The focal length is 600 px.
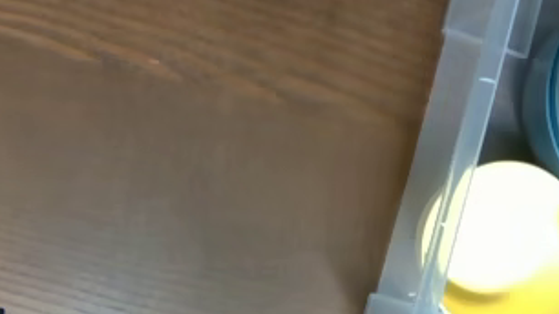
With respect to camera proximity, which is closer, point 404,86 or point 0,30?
point 0,30

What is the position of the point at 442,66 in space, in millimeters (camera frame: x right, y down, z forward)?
(122, -68, 441)

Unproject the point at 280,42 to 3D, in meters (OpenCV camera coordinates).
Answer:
(0.000, -0.085, 0.439)

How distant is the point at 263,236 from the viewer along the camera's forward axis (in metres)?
0.436

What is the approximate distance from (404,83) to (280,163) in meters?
0.115

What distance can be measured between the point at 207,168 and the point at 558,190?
240 mm

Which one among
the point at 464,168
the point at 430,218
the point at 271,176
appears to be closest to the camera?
the point at 464,168

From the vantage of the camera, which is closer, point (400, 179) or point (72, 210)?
point (72, 210)

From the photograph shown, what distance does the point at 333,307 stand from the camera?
1.461 feet

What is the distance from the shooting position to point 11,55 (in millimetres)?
406

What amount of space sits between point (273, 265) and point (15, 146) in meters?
0.199

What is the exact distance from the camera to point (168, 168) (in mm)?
424

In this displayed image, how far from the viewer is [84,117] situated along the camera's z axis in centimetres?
41.4

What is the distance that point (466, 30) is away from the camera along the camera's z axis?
15.38 inches

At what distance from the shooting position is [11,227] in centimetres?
40.6

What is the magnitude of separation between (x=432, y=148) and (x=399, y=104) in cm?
4.7

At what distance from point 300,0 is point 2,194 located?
25.3 centimetres

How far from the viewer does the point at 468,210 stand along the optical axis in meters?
0.426

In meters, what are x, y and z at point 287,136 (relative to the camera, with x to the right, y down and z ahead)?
(0.006, -0.016, 0.440)

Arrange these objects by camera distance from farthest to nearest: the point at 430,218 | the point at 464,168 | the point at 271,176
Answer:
the point at 271,176 > the point at 430,218 > the point at 464,168

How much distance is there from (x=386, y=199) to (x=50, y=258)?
245 millimetres

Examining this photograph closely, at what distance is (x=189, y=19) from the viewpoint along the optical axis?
0.427 metres
